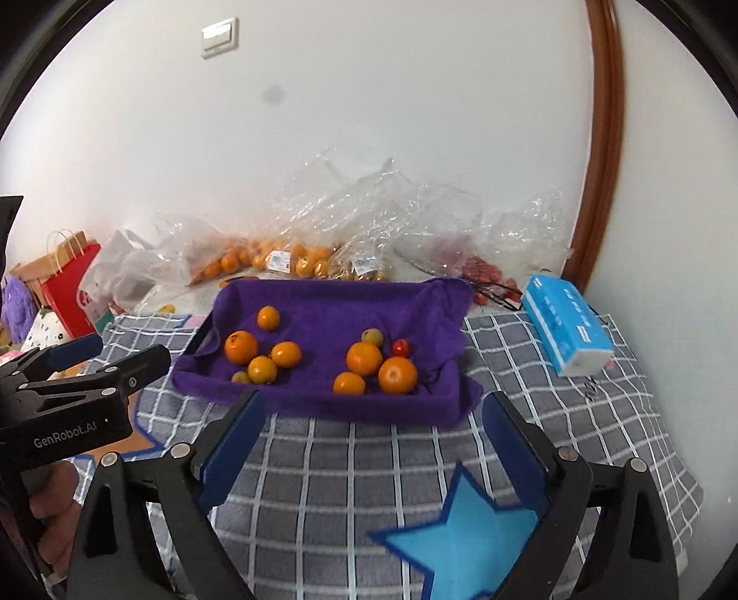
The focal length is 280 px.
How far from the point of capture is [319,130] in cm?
44.5

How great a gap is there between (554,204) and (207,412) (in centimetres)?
63.9

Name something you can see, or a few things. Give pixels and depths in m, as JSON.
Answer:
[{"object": "blue tissue pack", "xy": [570, 330], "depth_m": 0.296}, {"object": "purple towel", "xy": [331, 299], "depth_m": 0.433}, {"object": "small red fruit", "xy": [400, 347], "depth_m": 0.342}]

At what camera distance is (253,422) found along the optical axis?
9.6 centimetres

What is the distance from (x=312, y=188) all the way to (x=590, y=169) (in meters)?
0.582

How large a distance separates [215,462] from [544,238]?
0.549 metres

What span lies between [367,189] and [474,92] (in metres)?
0.286

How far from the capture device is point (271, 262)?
506 mm

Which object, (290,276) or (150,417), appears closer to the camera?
(150,417)

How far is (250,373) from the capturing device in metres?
0.298

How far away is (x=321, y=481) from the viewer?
22.6 centimetres

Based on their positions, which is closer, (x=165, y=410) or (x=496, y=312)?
(x=165, y=410)

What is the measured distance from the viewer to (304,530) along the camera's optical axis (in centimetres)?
18.4

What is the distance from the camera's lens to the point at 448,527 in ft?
0.612

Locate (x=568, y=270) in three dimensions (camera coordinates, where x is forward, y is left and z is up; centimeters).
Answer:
(56.4, -46.9, 10.5)

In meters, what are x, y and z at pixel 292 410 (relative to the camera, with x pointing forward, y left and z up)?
(0.274, 0.085, -0.099)

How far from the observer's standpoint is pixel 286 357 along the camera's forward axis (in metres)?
0.319

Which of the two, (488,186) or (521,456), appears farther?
(488,186)
